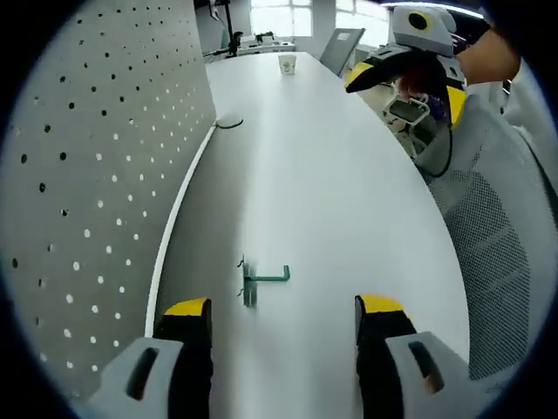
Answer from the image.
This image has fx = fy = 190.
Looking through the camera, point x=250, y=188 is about 22 cm away.
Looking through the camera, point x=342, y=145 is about 27 cm away.
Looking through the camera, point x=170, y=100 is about 17 cm away.
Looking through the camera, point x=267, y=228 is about 19 cm away.
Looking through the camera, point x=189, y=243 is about 18 cm away.
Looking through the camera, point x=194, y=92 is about 22 cm away.
